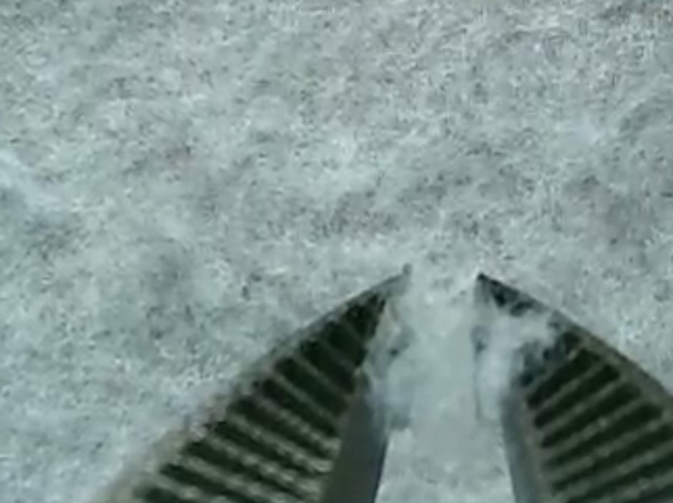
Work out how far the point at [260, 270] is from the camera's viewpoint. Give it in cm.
18.0 centimeters

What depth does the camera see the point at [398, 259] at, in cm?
17.5 centimeters

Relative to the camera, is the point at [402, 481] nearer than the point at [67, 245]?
yes

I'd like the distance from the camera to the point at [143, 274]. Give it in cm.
18.4 centimeters

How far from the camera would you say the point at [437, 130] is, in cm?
18.3 centimeters

